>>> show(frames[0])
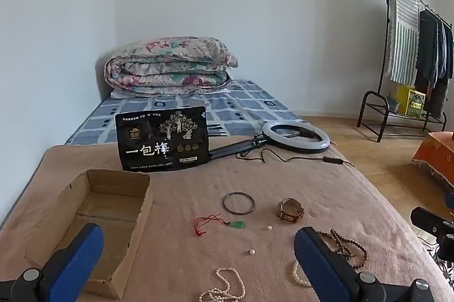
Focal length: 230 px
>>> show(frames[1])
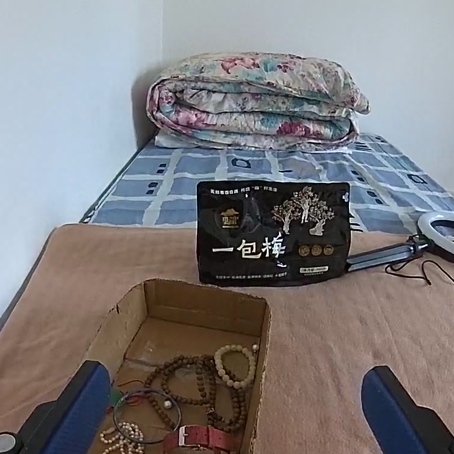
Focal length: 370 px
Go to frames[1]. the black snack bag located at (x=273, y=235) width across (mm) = 155
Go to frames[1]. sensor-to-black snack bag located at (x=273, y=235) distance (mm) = 549
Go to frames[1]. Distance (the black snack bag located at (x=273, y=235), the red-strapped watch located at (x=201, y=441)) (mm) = 341
